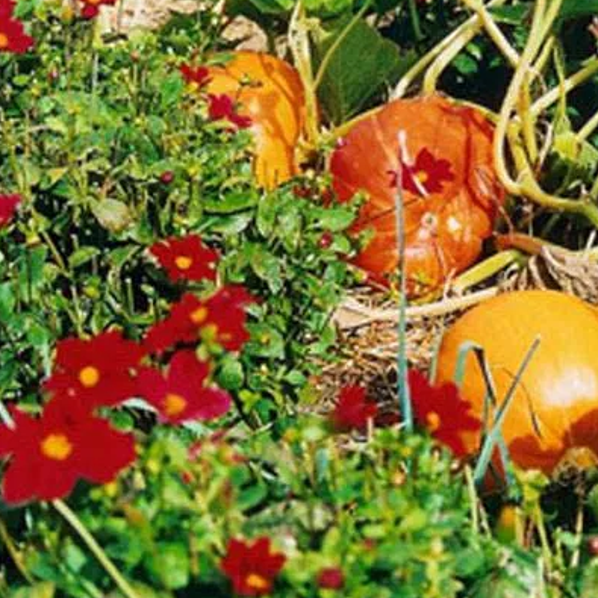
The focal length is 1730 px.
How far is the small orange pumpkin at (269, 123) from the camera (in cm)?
374.2
